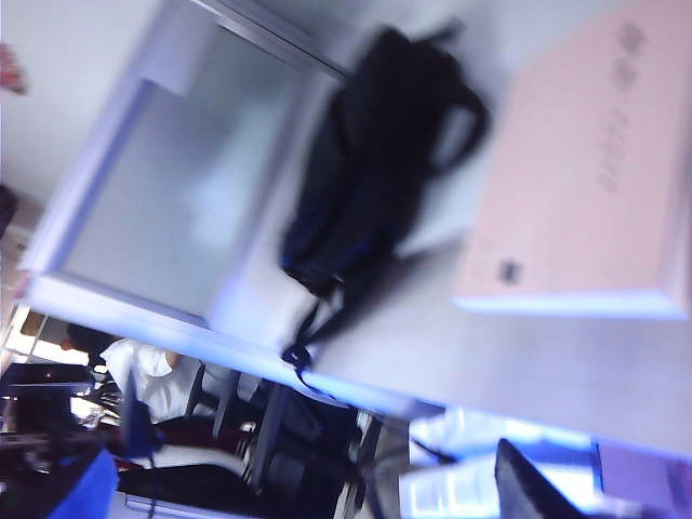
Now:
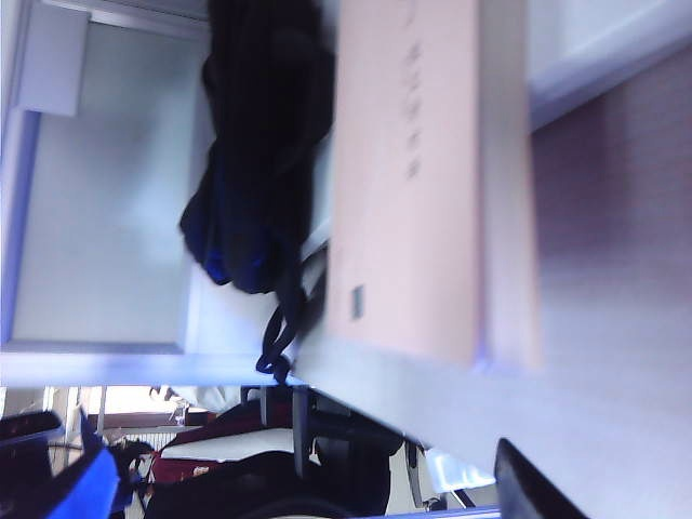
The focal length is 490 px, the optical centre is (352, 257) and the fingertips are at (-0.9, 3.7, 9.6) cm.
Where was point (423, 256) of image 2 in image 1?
[608, 233]
